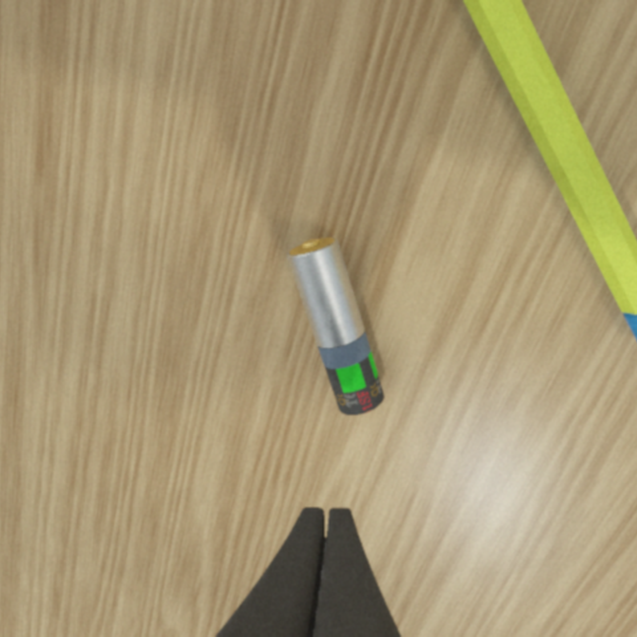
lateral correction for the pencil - right
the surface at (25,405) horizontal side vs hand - left
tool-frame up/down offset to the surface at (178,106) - up: 3.7 inches
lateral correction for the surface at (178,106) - left
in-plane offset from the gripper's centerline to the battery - right: 0.1 inches, up: 1.6 inches
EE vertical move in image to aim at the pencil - up
